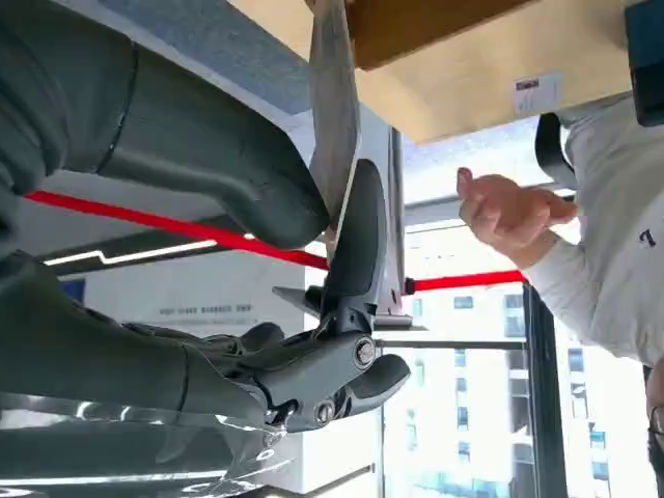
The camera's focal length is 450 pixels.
distance from camera to the point at x=252, y=65: 1.8 m
how much farther the point at x=438, y=400 is than the point at x=547, y=398: 0.7 m
the point at x=601, y=461 minus the point at x=253, y=82 depth: 1.1 m
the point at x=626, y=414 camera depth: 3.0 m
the point at x=395, y=220 camera depth: 1.6 m
